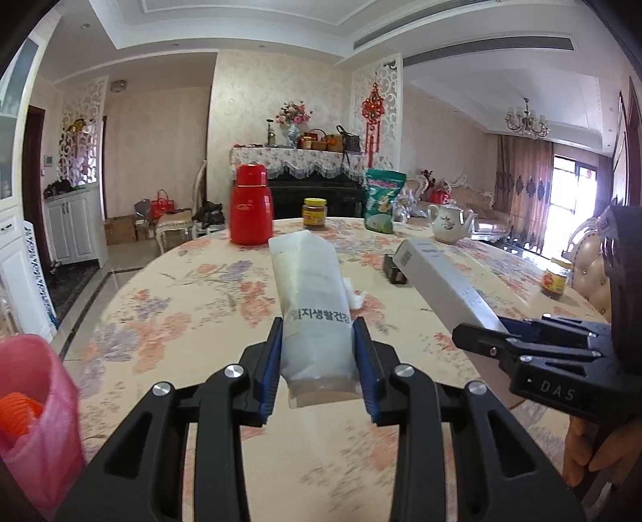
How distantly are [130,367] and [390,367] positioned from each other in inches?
12.44

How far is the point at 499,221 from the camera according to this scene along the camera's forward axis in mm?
3924

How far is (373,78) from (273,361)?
324.1 cm

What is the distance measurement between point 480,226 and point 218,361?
4.384m

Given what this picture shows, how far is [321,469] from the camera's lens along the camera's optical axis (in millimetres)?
156

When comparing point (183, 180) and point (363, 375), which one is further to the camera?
point (183, 180)

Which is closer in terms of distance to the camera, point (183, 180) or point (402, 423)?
point (402, 423)

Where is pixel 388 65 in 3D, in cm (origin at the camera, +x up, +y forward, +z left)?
(226.5, 206.3, -78.1)

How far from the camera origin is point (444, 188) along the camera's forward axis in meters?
3.646

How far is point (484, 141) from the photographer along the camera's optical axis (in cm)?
416.0

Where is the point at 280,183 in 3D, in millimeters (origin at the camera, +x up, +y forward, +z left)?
(831, 2417, 407)

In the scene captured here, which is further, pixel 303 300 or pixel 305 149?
pixel 305 149

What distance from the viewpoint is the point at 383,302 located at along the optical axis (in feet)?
1.439

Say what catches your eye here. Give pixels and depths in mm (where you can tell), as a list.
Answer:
- red thermos (251,209): 671 mm
- pink bin (30,418)
- white plastic pouch (311,297): 119 mm
- yellow-lidded jar (315,213): 889 mm
- white teapot (450,223): 832 mm
- green snack bag (381,201): 898 mm

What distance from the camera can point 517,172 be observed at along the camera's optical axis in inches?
147.63

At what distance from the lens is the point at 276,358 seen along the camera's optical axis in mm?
98

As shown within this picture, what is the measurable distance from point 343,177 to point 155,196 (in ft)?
9.547

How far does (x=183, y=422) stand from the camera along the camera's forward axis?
61 millimetres
